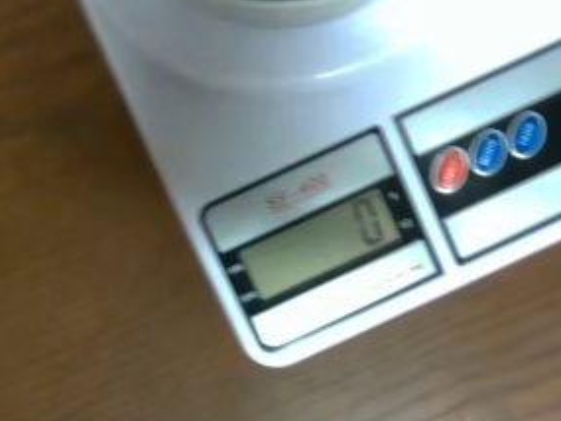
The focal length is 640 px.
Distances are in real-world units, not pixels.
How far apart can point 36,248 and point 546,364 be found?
0.192 m

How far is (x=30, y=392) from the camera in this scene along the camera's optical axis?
0.762 feet

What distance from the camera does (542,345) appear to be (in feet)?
0.750

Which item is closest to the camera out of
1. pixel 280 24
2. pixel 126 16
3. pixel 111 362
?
pixel 280 24

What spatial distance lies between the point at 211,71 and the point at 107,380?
0.385 feet

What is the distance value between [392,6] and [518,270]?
4.13 inches

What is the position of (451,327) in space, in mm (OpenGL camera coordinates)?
(62, -43, -230)

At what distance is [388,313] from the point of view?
21.8 cm

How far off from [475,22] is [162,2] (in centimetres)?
10.3

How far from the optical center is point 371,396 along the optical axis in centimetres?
22.9

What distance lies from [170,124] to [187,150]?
10 millimetres

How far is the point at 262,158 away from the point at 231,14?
54 millimetres

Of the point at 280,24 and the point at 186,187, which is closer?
the point at 280,24

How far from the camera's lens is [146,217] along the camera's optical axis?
23.8 centimetres

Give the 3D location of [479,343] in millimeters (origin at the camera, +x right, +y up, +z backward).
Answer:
(72, -49, -229)

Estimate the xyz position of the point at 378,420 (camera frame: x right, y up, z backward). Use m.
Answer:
(0.036, -0.076, -0.228)

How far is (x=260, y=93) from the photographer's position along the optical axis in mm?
216

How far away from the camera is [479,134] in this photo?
0.717 ft

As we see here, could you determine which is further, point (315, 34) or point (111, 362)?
point (111, 362)

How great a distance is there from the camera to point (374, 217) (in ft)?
0.715

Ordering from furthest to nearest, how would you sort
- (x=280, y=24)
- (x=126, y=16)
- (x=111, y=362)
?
(x=111, y=362), (x=126, y=16), (x=280, y=24)

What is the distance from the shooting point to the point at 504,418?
0.742ft

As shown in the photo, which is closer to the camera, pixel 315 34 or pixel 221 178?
pixel 315 34
